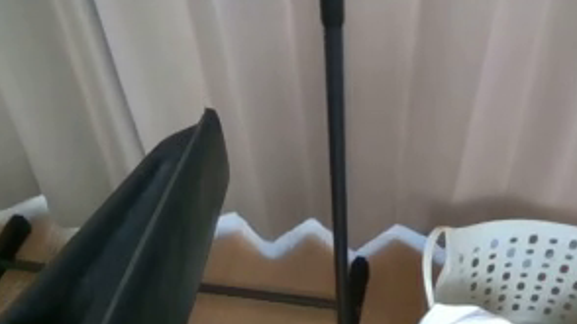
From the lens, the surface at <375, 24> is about 104 centimetres away.
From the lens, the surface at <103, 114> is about 125 centimetres away.
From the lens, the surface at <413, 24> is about 107 centimetres away.
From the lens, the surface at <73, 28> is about 112 centimetres away.
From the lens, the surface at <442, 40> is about 105 centimetres away.
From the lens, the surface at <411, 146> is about 128 centimetres away.
